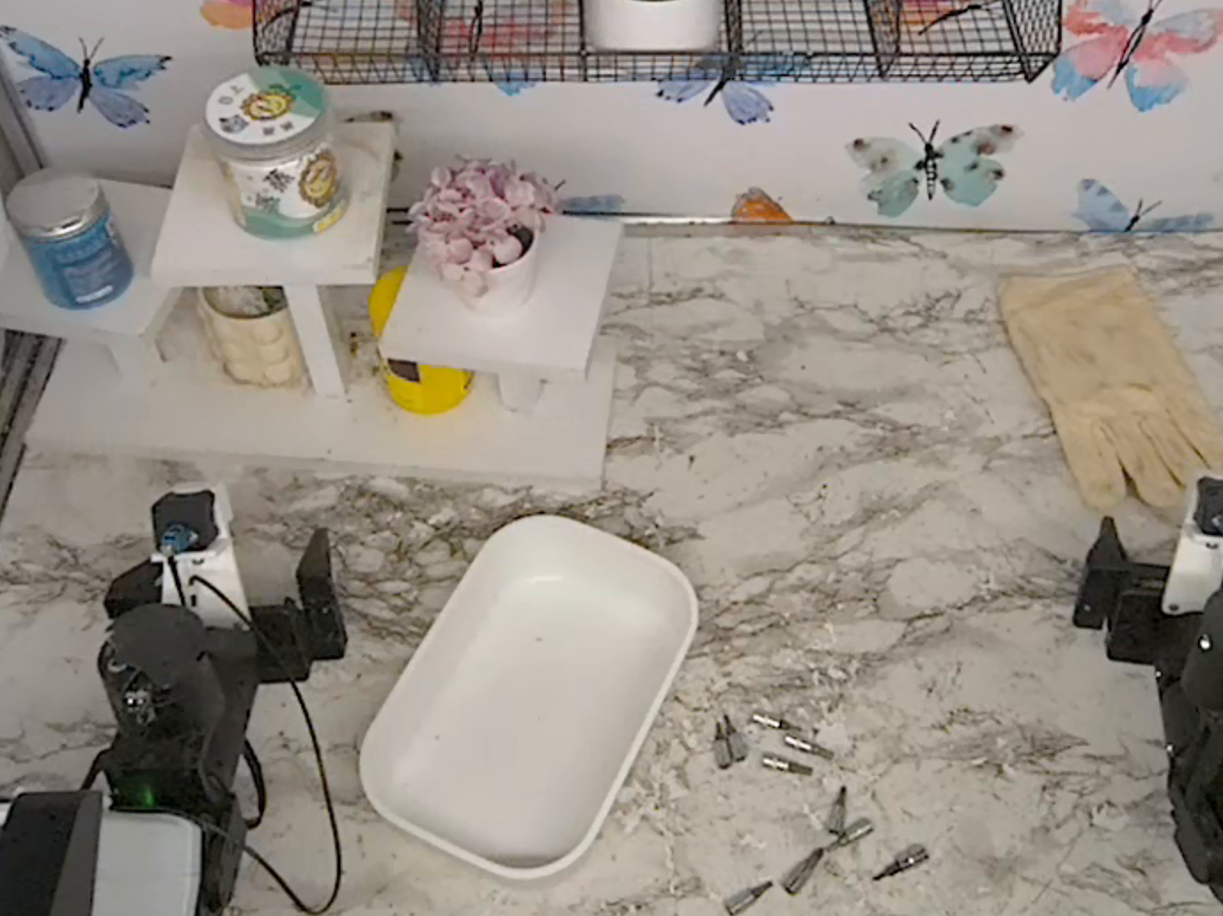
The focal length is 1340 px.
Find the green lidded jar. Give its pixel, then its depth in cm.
(282, 176), 86.5 cm
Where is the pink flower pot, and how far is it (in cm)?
(479, 220), 88.3 cm
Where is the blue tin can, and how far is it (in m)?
(80, 252), 0.926 m
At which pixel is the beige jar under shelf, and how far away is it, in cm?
(254, 339), 105.4 cm
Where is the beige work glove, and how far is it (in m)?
(1122, 413), 1.093 m
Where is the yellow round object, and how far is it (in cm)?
(429, 392), 105.9 cm
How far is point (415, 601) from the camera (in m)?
0.995
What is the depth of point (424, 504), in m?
1.050
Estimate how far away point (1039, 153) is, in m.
1.190
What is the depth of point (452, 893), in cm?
86.3
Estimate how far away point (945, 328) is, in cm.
116.3
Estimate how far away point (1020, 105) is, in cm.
116.2
